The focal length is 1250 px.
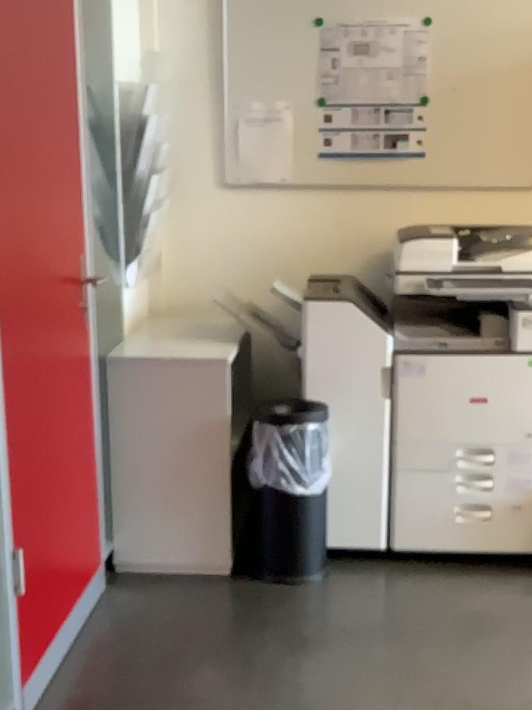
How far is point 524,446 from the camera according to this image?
4.32 m

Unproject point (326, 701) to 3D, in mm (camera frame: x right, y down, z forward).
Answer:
(168, 951, 3369)

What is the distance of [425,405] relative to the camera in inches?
169

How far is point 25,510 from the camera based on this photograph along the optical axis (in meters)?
3.39

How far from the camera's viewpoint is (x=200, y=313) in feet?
15.7

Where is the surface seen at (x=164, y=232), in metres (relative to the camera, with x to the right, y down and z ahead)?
(-0.39, -0.47, 4.89)

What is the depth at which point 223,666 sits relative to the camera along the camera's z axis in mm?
3595

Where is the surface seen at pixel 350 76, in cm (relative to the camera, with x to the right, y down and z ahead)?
(32, -104, 476)

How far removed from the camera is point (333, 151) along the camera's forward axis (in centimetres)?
483

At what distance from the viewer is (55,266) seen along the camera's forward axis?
138 inches

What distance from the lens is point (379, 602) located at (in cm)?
409

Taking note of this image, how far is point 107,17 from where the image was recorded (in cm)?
416

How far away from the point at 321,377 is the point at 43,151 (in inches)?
53.1

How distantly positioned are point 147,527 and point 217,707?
3.41 feet
